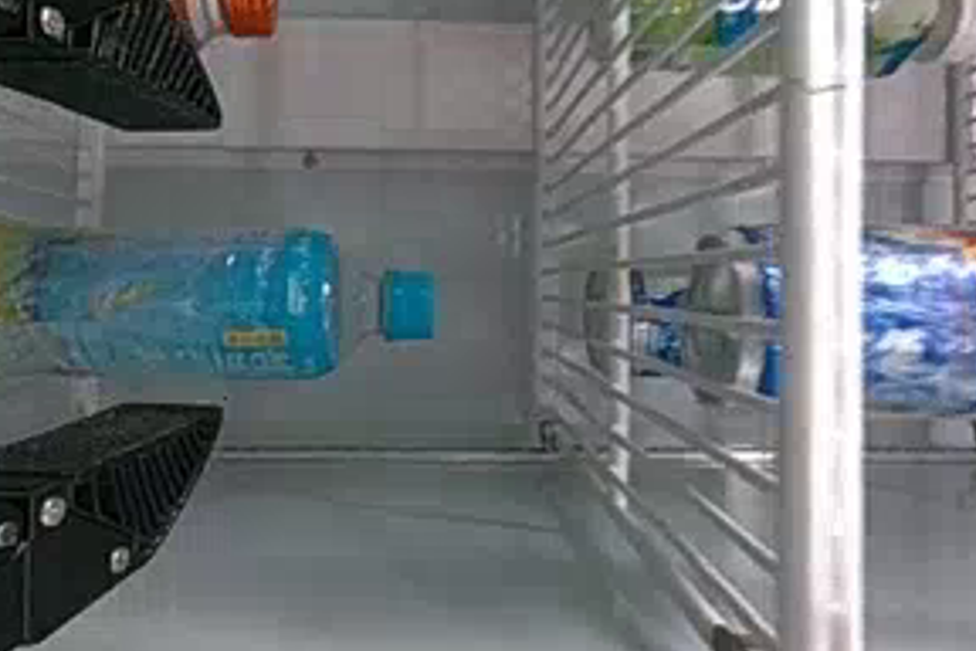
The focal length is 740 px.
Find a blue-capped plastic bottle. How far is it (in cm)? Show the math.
Position in the image: (242, 306)
Endpoints: (175, 374), (177, 238)
Span in pixels = √((177 - 175)² + (374 - 238)²) = 136 px
Physical span ≈ 5.6 cm
Distance from the camera = focal length · physical span / span in pixels = 740 · 5.6 / 136 = 30.5 cm
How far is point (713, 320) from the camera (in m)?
0.173
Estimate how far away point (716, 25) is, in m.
0.320
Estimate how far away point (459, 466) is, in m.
0.425
